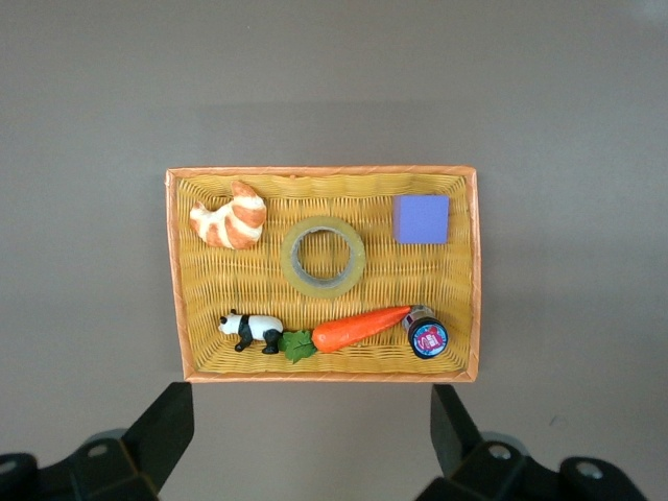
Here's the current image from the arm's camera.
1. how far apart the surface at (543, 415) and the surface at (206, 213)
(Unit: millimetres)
Approximately 578 millimetres.
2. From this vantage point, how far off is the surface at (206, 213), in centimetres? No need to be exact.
The surface at (206, 213) sits about 54 centimetres away.
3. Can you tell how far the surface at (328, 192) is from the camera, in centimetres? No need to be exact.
I'd say 56 centimetres.
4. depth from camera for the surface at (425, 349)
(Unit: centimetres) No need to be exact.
Around 50 centimetres.
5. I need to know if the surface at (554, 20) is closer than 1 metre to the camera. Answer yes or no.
yes
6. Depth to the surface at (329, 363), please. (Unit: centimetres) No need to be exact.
Looks like 56 centimetres.
